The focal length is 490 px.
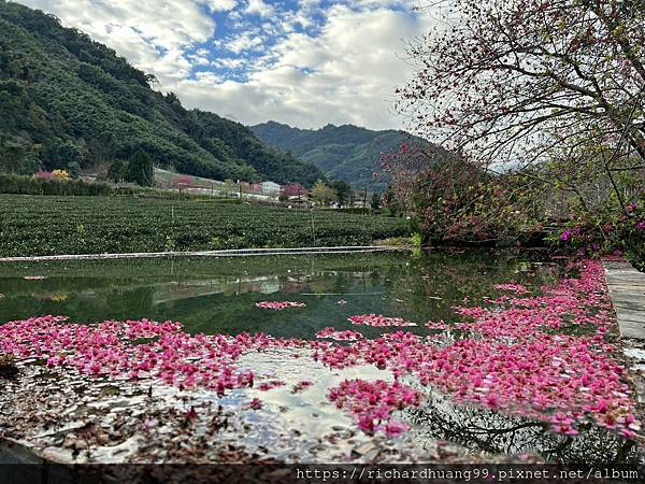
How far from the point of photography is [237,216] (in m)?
26.3

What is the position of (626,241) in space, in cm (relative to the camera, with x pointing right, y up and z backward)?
(354, 1, -570)

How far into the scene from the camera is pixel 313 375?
13.1ft

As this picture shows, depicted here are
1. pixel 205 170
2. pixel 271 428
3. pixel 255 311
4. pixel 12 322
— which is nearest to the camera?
pixel 271 428

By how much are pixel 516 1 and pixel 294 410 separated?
372 centimetres

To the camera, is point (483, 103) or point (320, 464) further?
point (483, 103)

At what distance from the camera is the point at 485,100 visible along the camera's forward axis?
4383 millimetres

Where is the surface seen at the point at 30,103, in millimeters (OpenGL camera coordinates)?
(-35529, 16816, -59469)

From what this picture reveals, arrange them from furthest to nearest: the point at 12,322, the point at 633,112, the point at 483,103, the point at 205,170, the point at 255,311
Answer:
the point at 205,170, the point at 255,311, the point at 12,322, the point at 483,103, the point at 633,112

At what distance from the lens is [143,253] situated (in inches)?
663

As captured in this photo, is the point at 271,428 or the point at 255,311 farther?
the point at 255,311

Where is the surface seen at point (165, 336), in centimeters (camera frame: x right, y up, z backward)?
(-168, -100, -521)

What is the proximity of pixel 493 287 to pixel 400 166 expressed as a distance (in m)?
5.40

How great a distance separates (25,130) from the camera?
188 ft

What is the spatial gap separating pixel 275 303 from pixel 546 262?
10.2 meters

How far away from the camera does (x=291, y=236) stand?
21.8 m

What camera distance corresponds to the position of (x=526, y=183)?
5.08 meters

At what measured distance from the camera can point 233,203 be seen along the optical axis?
37469 millimetres

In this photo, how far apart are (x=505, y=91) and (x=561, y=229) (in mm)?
2056

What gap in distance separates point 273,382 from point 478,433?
1581 millimetres

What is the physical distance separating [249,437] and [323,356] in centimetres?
174

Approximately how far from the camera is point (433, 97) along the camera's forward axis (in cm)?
462

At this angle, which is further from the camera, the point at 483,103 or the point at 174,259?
the point at 174,259
